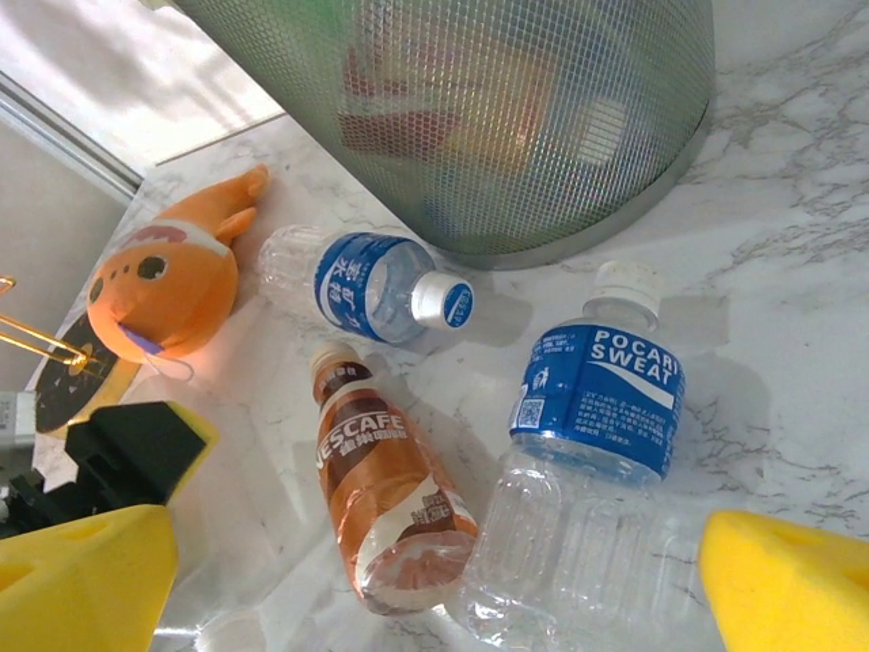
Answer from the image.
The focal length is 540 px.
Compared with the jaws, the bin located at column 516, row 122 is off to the right.
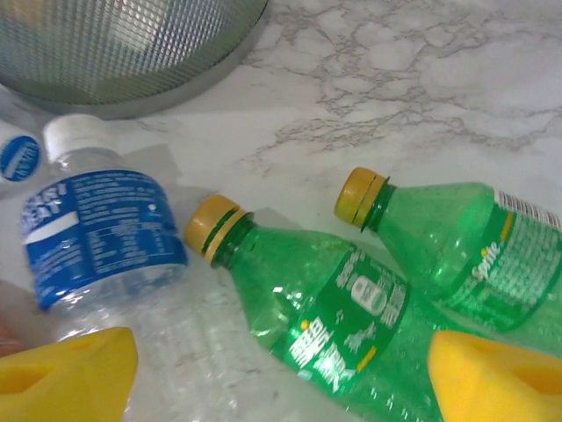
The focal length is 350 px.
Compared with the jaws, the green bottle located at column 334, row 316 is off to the right.
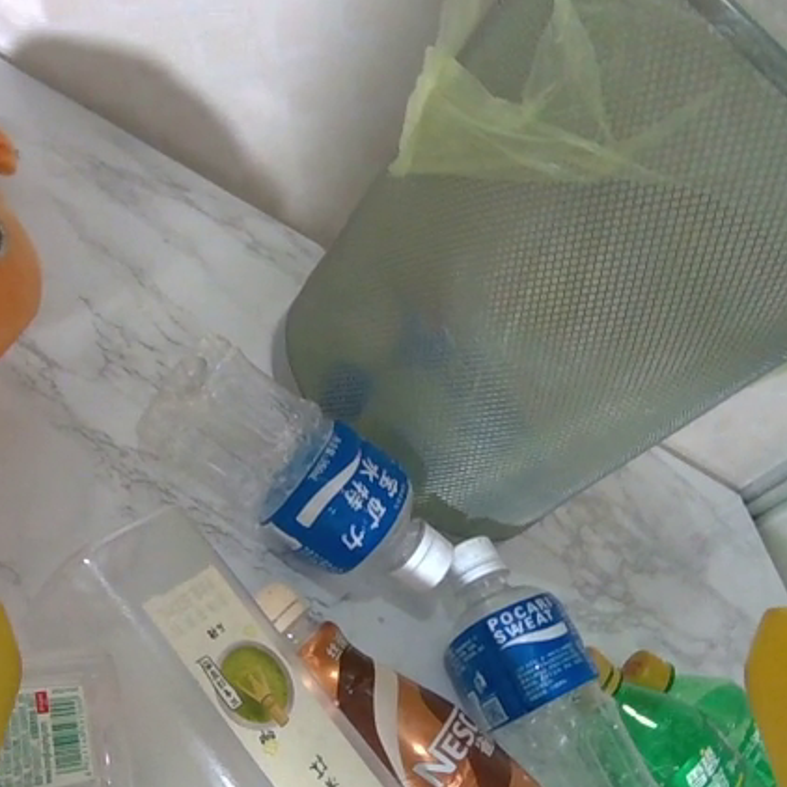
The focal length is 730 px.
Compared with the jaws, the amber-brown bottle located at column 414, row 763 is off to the right.
